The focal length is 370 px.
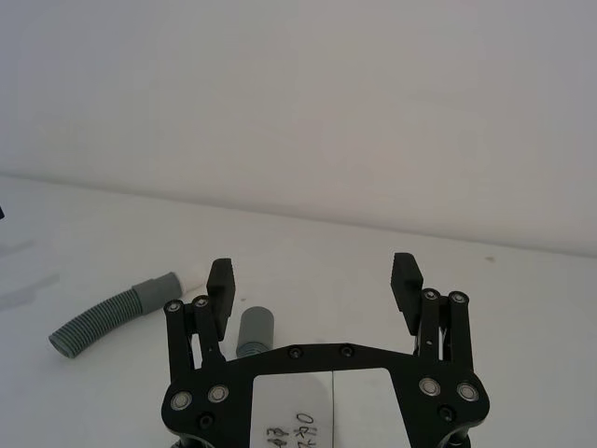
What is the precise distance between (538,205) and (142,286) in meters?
0.44

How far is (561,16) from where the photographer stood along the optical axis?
0.34 meters

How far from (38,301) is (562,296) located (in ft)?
1.72

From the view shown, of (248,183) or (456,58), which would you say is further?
(248,183)

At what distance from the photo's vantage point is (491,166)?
416 mm

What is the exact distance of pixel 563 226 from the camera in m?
0.43

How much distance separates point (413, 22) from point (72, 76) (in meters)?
0.42

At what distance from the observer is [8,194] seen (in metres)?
0.52

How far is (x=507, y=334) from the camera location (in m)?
0.33

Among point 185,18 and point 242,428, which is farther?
point 185,18

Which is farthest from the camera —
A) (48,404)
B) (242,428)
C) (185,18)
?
(185,18)

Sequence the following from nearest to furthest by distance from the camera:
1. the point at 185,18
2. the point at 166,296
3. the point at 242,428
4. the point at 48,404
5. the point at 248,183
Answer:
the point at 242,428 < the point at 48,404 < the point at 166,296 < the point at 185,18 < the point at 248,183

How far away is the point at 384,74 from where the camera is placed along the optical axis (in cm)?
38.9

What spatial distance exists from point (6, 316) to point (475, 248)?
1.622 feet

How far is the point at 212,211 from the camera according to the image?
0.51 meters

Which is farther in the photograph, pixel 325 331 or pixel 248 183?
pixel 248 183

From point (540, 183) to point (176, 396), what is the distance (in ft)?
1.46

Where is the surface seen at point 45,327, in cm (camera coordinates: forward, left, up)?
(31.9, 22.4, -9.1)

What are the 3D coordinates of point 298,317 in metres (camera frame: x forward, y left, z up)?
(0.342, 0.002, -0.088)

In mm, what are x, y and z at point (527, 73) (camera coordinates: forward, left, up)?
(367, -230, 152)

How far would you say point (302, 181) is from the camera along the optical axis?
1.585 feet

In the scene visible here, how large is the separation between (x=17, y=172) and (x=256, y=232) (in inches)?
16.70

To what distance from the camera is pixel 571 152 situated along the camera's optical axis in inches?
15.34
